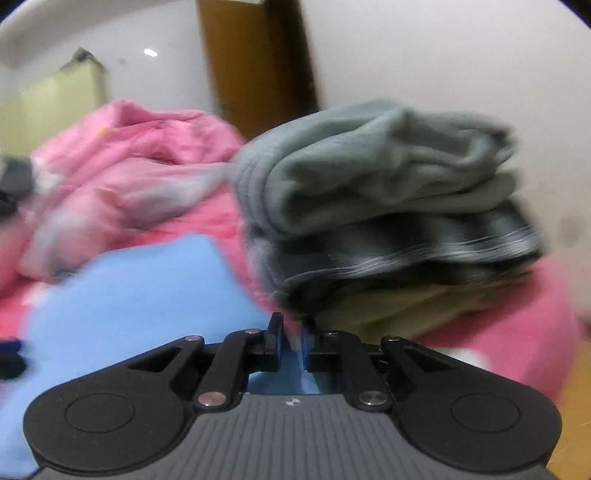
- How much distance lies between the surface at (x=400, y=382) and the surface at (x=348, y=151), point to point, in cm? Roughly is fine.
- ~8 centimetres.
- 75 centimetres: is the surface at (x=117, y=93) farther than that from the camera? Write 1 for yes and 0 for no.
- 1
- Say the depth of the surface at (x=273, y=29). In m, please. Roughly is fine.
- ~1.85 metres.
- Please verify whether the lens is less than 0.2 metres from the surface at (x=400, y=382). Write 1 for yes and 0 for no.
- 1
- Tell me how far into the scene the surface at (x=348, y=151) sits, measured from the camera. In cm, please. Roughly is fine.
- ~10 centimetres.
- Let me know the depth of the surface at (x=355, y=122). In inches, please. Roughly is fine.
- ~5 inches.
